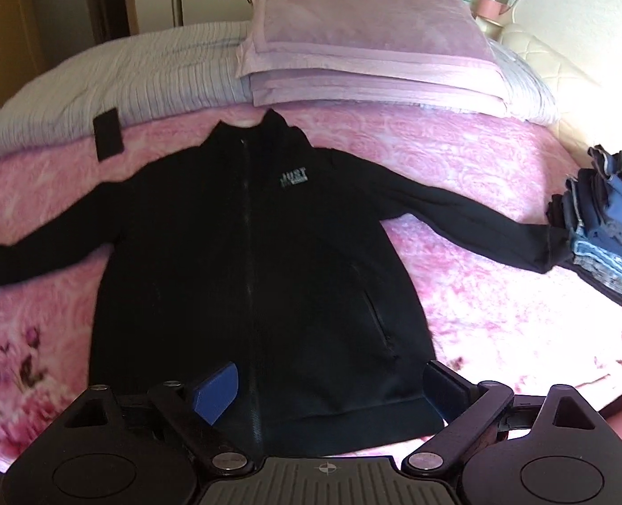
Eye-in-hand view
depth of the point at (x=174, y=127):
0.757 m
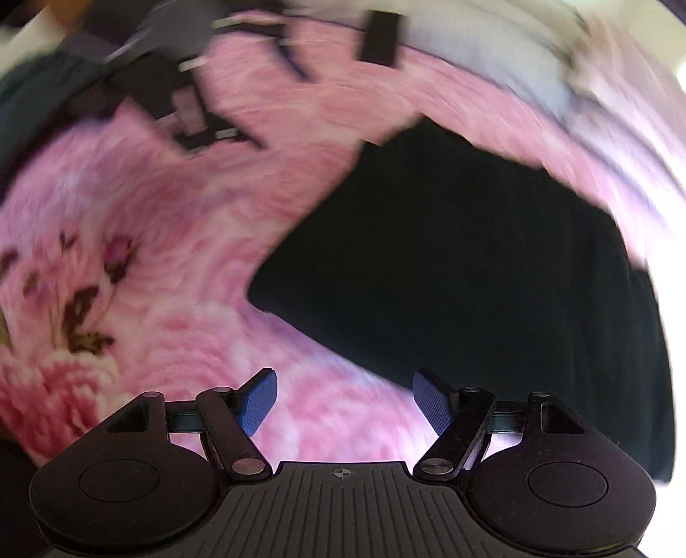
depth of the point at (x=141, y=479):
0.048 m
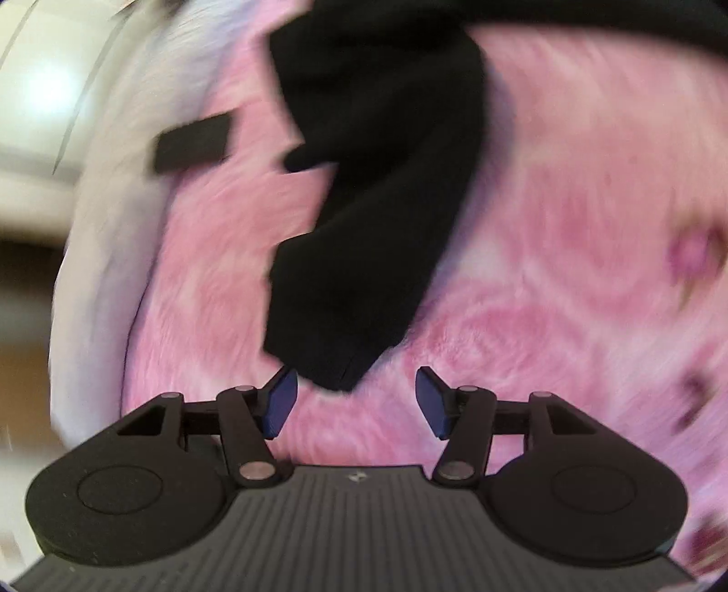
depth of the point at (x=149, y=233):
0.430 m
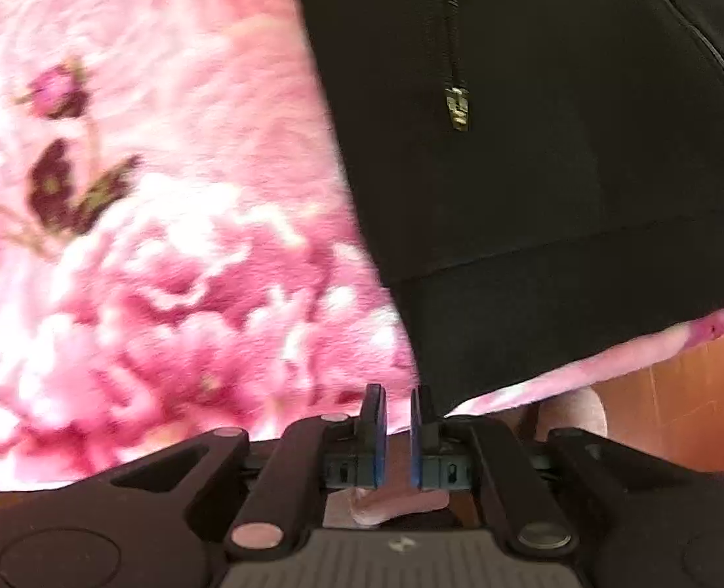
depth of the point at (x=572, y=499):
0.074 m
